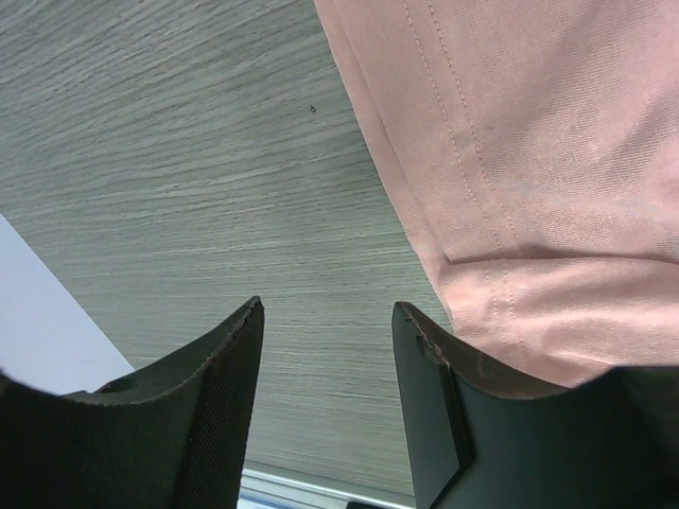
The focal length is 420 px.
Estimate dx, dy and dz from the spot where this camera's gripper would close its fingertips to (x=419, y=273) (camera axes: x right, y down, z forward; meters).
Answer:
(0.037, -0.011, 0.028)

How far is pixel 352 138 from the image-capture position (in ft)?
0.495

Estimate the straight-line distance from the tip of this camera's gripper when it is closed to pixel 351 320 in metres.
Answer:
0.064

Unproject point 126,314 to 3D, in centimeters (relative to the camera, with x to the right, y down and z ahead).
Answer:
(-15.4, 4.1, 29.8)

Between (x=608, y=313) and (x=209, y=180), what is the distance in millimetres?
169

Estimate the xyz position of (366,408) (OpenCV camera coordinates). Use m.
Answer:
(0.016, 0.094, 0.257)

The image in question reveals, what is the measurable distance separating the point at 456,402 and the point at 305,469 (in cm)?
32.0

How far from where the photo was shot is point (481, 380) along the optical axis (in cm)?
7.7

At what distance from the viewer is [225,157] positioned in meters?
0.177

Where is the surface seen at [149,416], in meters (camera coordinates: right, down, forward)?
(-0.026, 0.021, 0.055)

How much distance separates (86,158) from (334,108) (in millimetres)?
143

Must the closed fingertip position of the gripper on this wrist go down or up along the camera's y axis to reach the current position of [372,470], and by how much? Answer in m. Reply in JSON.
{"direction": "down", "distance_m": 0.139}

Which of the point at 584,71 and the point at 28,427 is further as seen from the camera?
the point at 584,71

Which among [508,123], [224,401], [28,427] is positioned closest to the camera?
[28,427]

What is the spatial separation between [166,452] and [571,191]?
12.9cm

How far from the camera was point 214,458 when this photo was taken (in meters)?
0.086

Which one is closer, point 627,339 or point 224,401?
point 224,401

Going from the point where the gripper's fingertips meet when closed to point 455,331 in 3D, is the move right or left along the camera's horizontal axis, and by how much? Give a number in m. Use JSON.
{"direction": "right", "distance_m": 0.055}

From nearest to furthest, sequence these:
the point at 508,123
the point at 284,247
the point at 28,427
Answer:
the point at 28,427, the point at 508,123, the point at 284,247

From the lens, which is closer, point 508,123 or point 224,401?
point 224,401

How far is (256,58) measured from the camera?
14.5 centimetres

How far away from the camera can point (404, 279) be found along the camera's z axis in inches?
7.17

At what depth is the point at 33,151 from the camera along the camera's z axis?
0.222 metres

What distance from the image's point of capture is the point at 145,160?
0.196 metres

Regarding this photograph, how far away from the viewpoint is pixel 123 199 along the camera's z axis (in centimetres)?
21.9

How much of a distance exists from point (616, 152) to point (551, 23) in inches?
1.59

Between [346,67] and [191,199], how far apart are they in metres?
0.104
